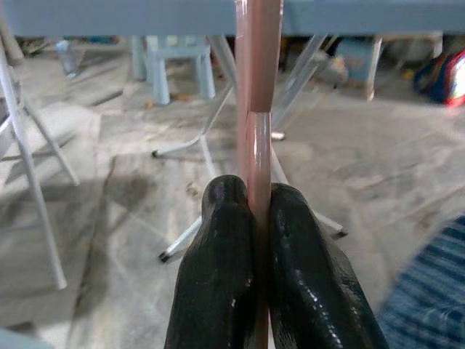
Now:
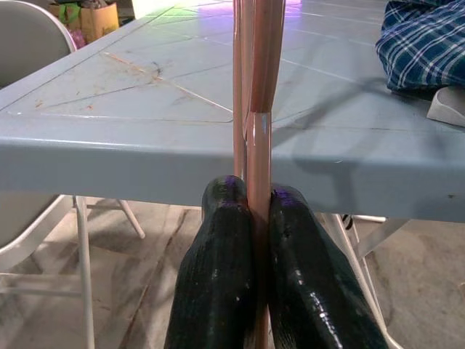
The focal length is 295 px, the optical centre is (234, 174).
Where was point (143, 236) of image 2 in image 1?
[77, 184]
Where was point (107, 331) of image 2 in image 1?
[68, 261]
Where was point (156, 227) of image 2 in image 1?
[88, 175]
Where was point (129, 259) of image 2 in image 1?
[69, 204]
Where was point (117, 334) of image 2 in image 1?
[79, 261]
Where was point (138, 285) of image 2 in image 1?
[86, 221]
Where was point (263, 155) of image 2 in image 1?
moved
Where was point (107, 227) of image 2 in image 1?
[35, 184]
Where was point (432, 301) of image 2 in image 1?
[320, 182]
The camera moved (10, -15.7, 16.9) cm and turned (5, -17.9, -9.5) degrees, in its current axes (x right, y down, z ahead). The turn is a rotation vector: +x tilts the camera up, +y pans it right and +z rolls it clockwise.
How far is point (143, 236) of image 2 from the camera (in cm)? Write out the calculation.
Same point in image 1: (77, 184)
Lens distortion: small
Without the rotation = (77, 184) rotated by (-5, 17.9, 9.5) degrees = (179, 191)
Shift in y = 191 - 236 = -45 px
Pixels from centre = 191 - 174 = 17 px
Depth = (focal length × move down - pixels from centre × move ahead) / shift = (295 × (-15.7) - 17 × 16.9) / (-45) = (-4631.5 - 287.3) / (-45) = -4918.8 / (-45) = 109.3 cm
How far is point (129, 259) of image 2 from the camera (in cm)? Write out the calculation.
Same point in image 1: (69, 204)
Lens distortion: small
Without the rotation = (69, 204) rotated by (-5, 17.9, 9.5) degrees = (169, 208)
Shift in y = 208 - 259 = -51 px
Pixels from centre = 208 - 174 = 34 px
Depth = (focal length × move down - pixels from centre × move ahead) / shift = (295 × (-15.7) - 34 × 16.9) / (-51) = (-4631.5 - 574.6) / (-51) = -5206.1 / (-51) = 102.1 cm
